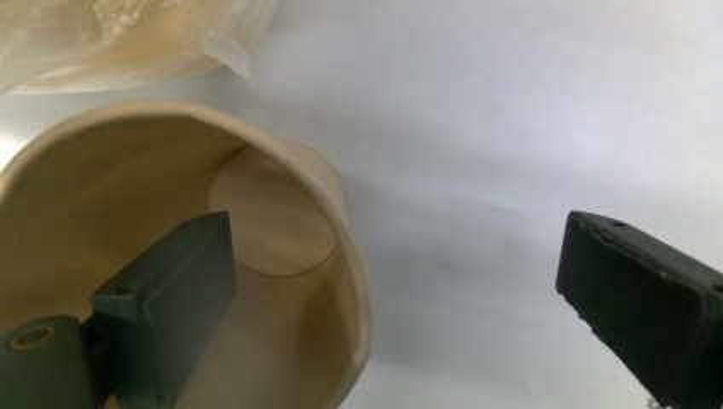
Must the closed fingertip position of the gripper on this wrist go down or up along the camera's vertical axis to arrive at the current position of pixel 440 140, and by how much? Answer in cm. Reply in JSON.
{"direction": "up", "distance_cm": 3.0}

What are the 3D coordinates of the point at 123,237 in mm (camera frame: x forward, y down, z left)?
(99, 9, 64)

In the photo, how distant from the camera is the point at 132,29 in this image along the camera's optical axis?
0.125 metres

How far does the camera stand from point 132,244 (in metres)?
0.098

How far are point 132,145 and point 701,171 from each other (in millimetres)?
185

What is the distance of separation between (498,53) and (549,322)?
0.356 feet

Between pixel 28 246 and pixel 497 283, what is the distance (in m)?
0.146

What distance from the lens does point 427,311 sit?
15.3cm

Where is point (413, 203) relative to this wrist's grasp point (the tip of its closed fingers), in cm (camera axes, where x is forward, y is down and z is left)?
(3.1, -0.7, -1.2)

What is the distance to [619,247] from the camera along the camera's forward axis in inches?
2.95

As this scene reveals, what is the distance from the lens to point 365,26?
0.132 metres

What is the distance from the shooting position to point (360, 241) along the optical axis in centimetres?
14.8

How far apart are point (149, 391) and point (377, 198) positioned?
0.099m

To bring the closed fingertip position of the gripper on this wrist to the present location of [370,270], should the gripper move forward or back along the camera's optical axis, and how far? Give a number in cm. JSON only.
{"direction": "forward", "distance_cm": 3.8}

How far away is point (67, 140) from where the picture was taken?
63 mm

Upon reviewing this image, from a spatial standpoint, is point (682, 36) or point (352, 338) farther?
point (682, 36)

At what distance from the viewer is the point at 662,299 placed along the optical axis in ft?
0.215

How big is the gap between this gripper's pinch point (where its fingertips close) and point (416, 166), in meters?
0.037

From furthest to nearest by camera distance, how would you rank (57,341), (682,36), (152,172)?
(682,36) > (152,172) > (57,341)

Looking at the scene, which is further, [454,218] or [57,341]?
[454,218]

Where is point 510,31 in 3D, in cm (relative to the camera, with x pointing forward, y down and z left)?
(13.0, -6.1, -5.3)

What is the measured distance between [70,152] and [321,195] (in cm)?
4.8

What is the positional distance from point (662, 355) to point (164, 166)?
0.125m

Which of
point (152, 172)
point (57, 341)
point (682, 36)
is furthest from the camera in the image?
point (682, 36)

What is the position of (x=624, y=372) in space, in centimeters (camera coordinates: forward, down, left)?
(15.5, 7.1, -11.1)

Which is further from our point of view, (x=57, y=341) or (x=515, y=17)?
(x=515, y=17)

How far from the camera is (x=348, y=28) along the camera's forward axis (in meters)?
0.132
